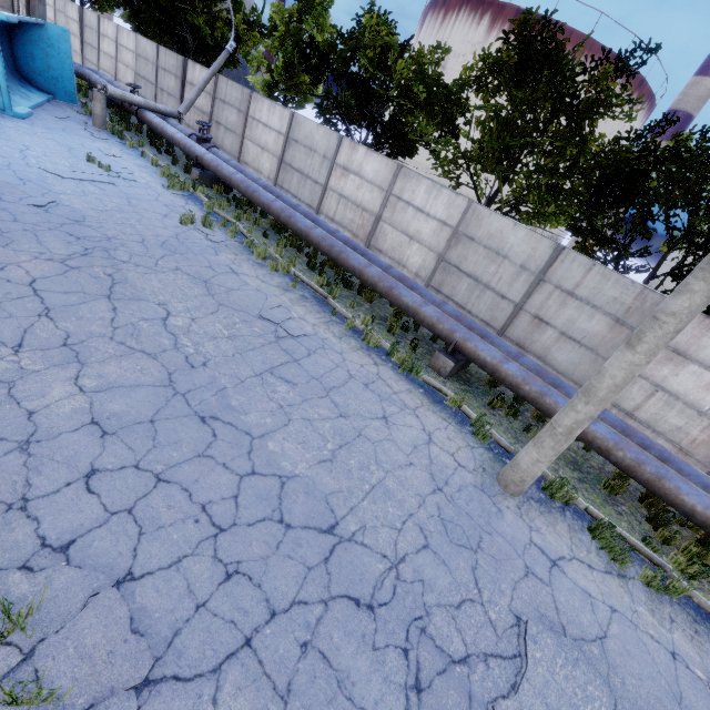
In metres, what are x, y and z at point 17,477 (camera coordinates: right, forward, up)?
(-3.46, 3.64, -1.26)

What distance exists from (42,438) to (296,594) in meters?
3.35

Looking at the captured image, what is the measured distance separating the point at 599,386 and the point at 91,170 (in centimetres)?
1468

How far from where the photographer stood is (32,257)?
21.6ft

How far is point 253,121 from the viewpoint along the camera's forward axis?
15758 mm

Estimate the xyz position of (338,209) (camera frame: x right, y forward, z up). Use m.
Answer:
(-0.62, 13.75, 5.65)

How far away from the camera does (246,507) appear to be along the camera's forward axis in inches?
169

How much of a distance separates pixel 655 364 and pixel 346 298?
8.06m

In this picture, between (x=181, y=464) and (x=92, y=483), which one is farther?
(x=181, y=464)

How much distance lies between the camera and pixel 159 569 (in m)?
3.47

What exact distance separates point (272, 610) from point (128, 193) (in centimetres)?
1201

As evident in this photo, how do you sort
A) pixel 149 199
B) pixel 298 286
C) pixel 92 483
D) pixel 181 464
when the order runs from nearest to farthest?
pixel 92 483 → pixel 181 464 → pixel 298 286 → pixel 149 199

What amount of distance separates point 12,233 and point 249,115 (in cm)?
1235

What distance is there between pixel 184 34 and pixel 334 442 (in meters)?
29.1

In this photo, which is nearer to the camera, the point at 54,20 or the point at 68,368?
the point at 68,368

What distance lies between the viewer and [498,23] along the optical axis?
2445 inches

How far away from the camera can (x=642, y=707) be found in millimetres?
4191

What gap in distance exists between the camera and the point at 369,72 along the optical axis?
50.8 feet

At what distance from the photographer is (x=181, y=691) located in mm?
2867

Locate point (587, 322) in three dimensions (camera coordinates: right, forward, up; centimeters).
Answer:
(607, 927, 85)

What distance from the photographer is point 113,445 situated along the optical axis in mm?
4293

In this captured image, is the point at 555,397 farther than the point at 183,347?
Yes

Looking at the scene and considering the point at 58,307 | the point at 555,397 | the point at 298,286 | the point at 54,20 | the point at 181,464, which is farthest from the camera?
the point at 54,20
